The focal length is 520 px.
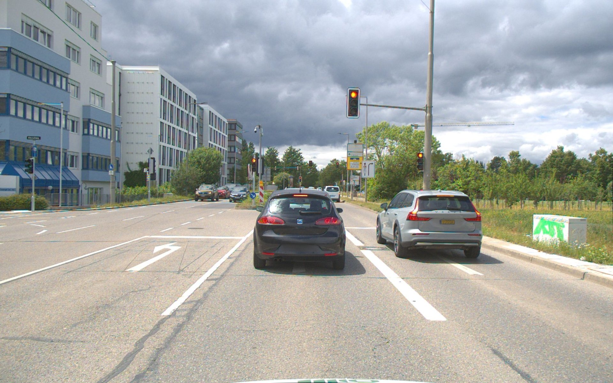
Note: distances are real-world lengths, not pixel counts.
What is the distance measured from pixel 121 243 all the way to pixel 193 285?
6748mm

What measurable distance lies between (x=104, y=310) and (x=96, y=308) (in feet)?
0.56

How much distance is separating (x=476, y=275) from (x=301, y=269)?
10.3 ft

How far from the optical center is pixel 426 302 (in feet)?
22.9

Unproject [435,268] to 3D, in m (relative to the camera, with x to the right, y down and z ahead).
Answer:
(2.43, 1.50, 10.14)

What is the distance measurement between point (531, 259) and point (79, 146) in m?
55.2

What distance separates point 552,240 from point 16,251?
42.8 feet

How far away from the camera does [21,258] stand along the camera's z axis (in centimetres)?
1095

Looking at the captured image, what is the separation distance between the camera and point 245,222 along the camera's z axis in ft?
72.6

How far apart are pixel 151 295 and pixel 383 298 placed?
3244mm

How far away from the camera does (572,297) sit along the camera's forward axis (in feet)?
24.2

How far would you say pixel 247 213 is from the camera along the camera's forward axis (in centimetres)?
3002

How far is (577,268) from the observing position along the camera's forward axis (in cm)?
935

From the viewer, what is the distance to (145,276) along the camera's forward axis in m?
8.66

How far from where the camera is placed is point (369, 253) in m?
12.1

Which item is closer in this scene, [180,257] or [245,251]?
[180,257]

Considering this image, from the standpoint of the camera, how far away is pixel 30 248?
12.7 m

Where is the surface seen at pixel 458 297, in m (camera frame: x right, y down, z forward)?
(2.11, 1.49, 7.39)

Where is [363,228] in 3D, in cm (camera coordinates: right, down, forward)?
(203, 149, 2010)

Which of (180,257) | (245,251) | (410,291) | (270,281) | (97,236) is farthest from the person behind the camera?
(97,236)

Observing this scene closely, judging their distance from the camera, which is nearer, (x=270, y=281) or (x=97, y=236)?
(x=270, y=281)

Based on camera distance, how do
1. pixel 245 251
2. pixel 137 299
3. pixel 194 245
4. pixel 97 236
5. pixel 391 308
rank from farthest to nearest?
pixel 97 236 > pixel 194 245 > pixel 245 251 > pixel 137 299 > pixel 391 308

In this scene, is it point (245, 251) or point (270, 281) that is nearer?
point (270, 281)
